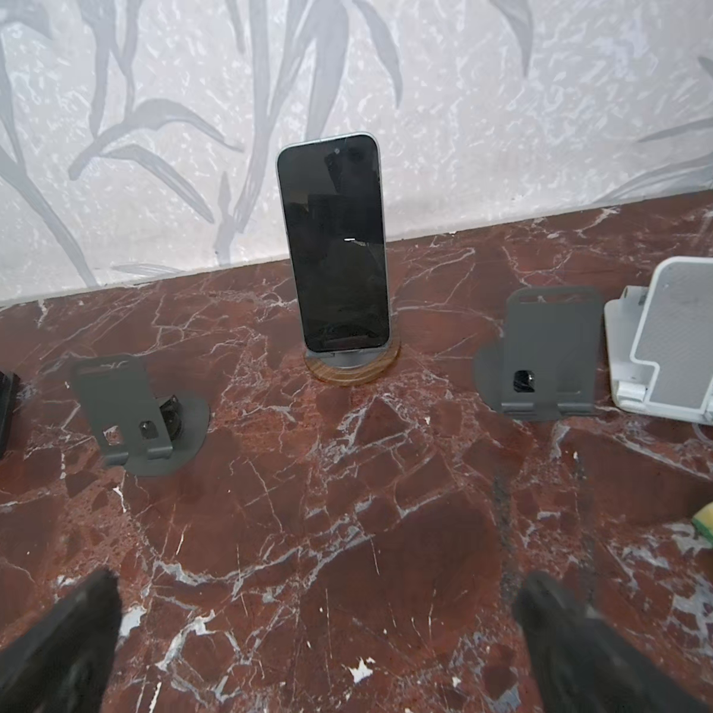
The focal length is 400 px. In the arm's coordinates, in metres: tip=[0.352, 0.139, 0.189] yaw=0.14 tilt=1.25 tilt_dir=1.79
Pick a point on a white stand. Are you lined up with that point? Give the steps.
White stand: pixel (690, 330)
Where the gripper would land, going straight down: (382, 695)
Gap right in the picture ~ 0.224 m
Gap up in the picture ~ 0.161 m
Picture right, in the arm's axes = (cos(yaw), sin(yaw)) = (cos(0.14), sin(0.14)) = (0.990, 0.140)
Picture up, in the arm's axes = (-sin(yaw), cos(yaw)) = (-0.140, 0.990)
Move = gap right * picture right + gap up * picture up = 0.224 * (0.990, 0.140) + 0.161 * (-0.140, 0.990) = (0.199, 0.191) m
Goal = tip + move = (0.352, 0.139) + (0.199, 0.191) = (0.551, 0.330) m
Length of the move = sqrt(0.199**2 + 0.191**2) = 0.276 m
Lined up (within 0.02 m)? 0.276 >= 0.02, so no
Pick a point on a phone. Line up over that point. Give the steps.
Phone: pixel (330, 169)
Where the gripper would land, going straight down: (382, 695)
Gap right in the picture ~ 0.011 m (as if seen from straight overhead; perspective puts the point's pixel left of the landing spot)
Gap up in the picture ~ 0.249 m
Picture right, in the arm's axes = (cos(yaw), sin(yaw)) = (cos(0.14), sin(0.14)) = (0.990, 0.140)
Picture up, in the arm's axes = (-sin(yaw), cos(yaw)) = (-0.140, 0.990)
Move = gap right * picture right + gap up * picture up = 0.011 * (0.990, 0.140) + 0.249 * (-0.140, 0.990) = (-0.024, 0.248) m
Goal = tip + move = (0.352, 0.139) + (-0.024, 0.248) = (0.328, 0.387) m
Length of the move = sqrt((-0.024)**2 + 0.248**2) = 0.249 m
Lined up to begin with (within 0.02 m)? 0.249 >= 0.02, so no
